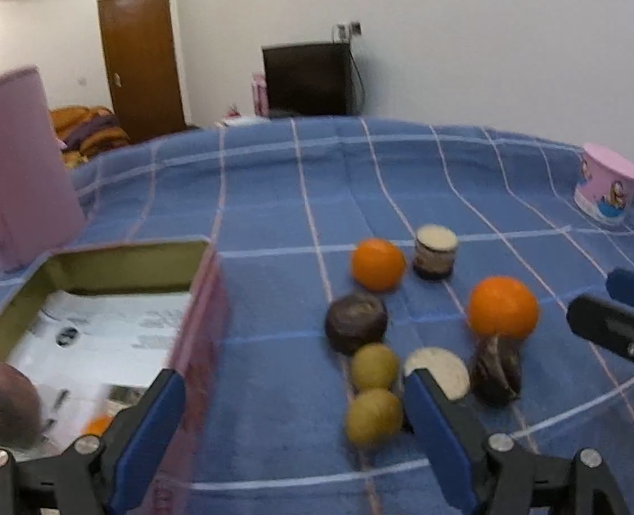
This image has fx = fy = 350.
Pixel 380,349 appears at a camera distance of 16.8 cm.
Pixel 209,34 appears at a camera distance of 275.9 cm.
Checking pixel 105,268 against pixel 168,13, the farther from the camera turns out to be pixel 168,13.
A straight line from pixel 209,34 to pixel 105,268 would be 349.0 cm long.
As for pixel 136,213 and pixel 62,105, the farther away is pixel 62,105.
